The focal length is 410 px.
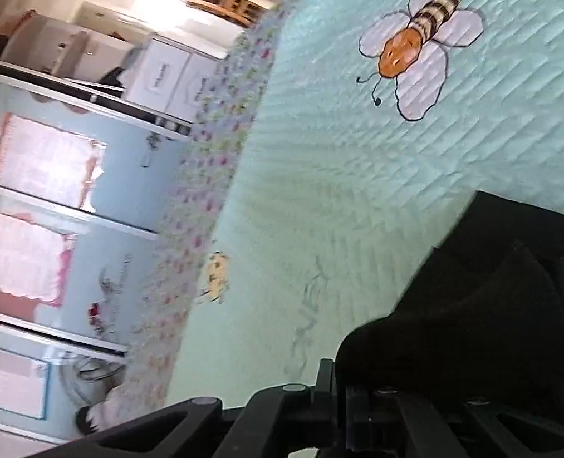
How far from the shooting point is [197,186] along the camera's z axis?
37.28 inches

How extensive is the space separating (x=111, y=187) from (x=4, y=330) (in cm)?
102.0

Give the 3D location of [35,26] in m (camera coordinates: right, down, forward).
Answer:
(-1.525, -1.238, 1.960)

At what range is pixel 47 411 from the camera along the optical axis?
2.04 m

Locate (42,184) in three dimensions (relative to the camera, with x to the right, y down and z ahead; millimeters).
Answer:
(-1262, -258, 1912)

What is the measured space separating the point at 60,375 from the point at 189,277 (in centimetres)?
186.1

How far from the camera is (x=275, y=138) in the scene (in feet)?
1.75

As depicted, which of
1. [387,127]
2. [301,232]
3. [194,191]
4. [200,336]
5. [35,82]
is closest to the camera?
[387,127]

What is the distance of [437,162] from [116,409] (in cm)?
166.1

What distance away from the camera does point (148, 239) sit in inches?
85.11

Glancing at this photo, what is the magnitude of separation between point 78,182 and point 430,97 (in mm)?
2085

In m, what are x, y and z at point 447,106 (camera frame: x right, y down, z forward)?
(0.107, -0.084, 0.252)

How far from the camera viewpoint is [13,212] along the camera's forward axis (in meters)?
1.87

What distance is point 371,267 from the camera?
27.7 centimetres

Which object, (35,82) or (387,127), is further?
(35,82)

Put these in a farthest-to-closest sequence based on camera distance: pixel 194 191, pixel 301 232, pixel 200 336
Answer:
pixel 194 191 > pixel 200 336 > pixel 301 232

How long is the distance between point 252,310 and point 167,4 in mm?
2809

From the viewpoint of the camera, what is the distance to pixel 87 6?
2.32 m

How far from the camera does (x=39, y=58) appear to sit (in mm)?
1942

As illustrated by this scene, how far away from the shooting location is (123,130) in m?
2.04

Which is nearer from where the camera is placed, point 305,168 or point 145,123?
point 305,168

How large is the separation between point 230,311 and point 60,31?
252.5cm

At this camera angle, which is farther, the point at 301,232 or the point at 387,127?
the point at 301,232
